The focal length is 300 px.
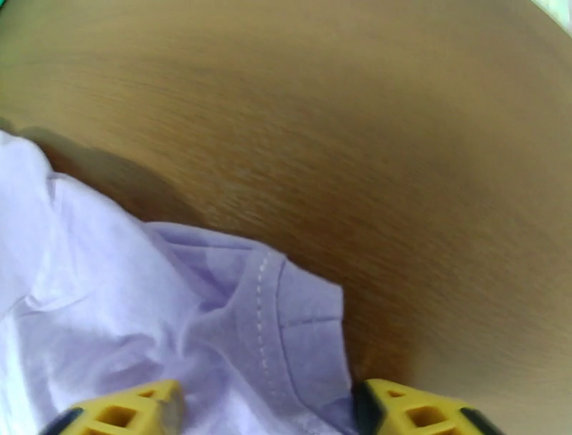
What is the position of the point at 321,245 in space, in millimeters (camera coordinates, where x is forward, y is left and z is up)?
(93, -13, -2)

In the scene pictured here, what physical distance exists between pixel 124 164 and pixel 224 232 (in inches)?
1.90

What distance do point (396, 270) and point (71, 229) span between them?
11.9 centimetres

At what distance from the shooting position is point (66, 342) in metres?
0.101

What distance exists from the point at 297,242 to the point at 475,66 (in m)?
0.094

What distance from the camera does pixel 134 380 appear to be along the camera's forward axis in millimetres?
92

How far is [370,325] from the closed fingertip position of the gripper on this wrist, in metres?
0.034

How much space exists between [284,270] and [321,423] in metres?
0.052

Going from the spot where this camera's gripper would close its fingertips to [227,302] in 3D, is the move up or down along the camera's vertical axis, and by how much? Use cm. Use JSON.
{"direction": "up", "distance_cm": 3.0}

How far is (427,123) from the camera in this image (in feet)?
0.272

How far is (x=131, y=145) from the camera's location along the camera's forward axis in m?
0.098

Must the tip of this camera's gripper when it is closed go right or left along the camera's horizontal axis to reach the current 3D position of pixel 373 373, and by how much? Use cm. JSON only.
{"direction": "right", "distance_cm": 3.1}

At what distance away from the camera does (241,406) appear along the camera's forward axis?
0.275 feet

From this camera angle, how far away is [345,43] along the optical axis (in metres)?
0.083

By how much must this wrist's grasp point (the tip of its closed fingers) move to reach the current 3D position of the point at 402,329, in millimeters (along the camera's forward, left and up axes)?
(2, -39, 18)

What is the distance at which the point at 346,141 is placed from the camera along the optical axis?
0.088 metres

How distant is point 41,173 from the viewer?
0.096m

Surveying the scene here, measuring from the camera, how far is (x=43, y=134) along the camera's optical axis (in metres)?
0.105

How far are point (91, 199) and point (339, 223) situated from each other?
3.34 inches

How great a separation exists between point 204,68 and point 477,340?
14.1cm

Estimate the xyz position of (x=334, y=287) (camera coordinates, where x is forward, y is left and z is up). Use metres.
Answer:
(0.085, -0.016, -0.014)

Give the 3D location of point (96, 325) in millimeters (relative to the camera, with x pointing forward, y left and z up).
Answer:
(99, 73, -35)

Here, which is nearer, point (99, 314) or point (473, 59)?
point (473, 59)
